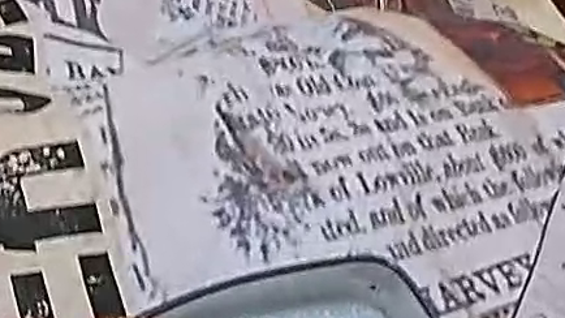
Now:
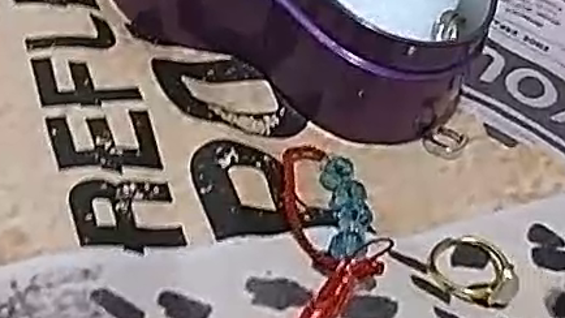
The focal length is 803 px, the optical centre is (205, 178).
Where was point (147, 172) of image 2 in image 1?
out of view
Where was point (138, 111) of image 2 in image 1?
out of view
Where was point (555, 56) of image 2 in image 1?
out of view
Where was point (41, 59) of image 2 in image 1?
out of view
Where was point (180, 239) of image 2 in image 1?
out of view
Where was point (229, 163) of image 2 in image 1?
out of view
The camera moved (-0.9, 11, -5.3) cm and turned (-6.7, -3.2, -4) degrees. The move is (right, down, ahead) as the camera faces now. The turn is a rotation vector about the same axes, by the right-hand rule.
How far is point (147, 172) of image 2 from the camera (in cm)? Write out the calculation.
In image 1: out of view, so can't triangulate
Depth by eye: about 16.7 cm
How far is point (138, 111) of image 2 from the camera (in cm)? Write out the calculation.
In image 1: out of view, so can't triangulate
Depth by eye: about 17.7 cm
